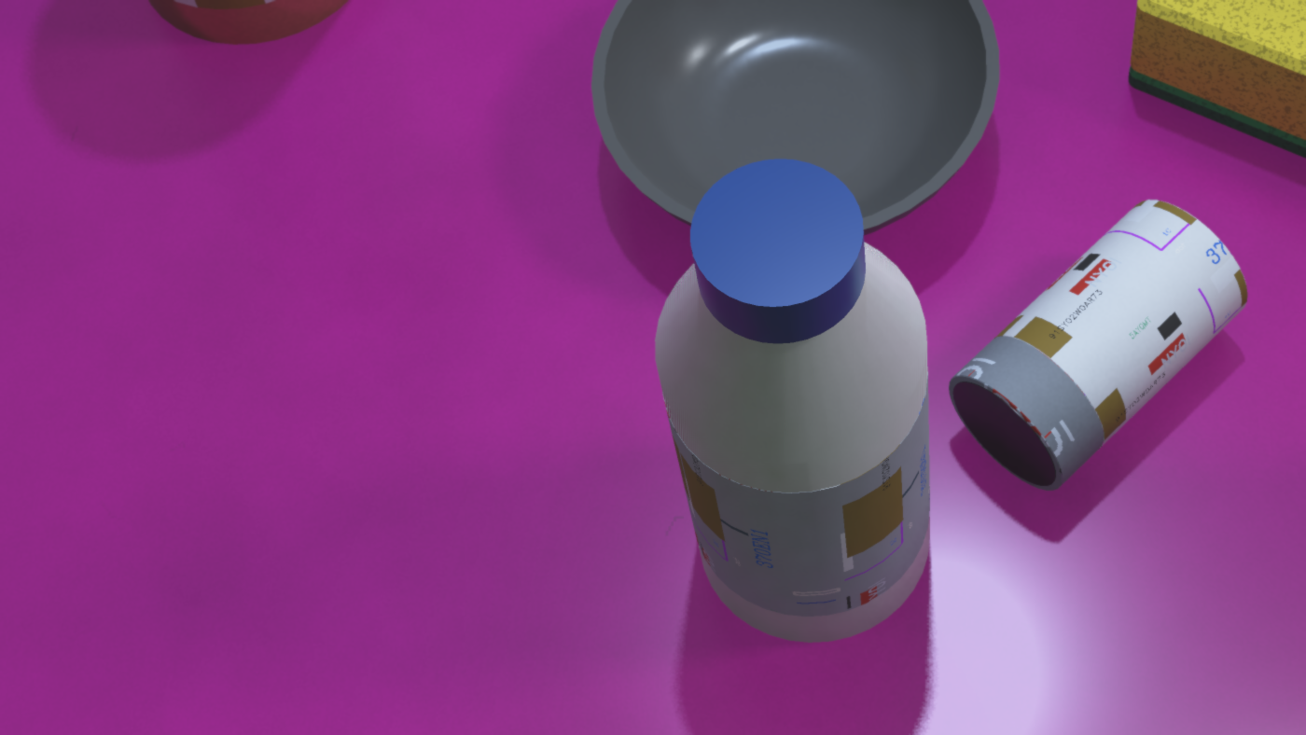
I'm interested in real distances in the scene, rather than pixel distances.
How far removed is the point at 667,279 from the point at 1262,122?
145 mm

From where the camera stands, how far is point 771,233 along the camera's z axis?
395 millimetres

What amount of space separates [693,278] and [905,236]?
0.134 meters

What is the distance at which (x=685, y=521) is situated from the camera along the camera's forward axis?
1.678 feet

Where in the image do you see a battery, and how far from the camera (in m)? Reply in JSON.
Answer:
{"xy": [1099, 343], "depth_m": 0.485}

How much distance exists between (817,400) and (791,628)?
94 mm

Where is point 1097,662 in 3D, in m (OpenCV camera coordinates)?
(0.094, 0.063, 0.485)

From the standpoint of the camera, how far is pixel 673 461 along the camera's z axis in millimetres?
519

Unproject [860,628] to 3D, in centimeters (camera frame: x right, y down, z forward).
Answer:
(4.5, 5.6, 49.2)

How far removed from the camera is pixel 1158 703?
1.572ft

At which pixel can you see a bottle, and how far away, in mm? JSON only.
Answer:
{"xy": [798, 406], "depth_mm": 409}

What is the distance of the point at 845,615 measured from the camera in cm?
48.3

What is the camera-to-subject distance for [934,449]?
513 mm

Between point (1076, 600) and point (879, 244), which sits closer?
point (1076, 600)

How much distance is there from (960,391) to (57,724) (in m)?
0.212

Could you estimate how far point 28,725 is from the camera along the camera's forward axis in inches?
19.91

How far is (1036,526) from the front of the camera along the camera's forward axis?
501 mm

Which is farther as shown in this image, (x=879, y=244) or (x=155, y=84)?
(x=155, y=84)

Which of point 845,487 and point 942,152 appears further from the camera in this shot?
point 942,152
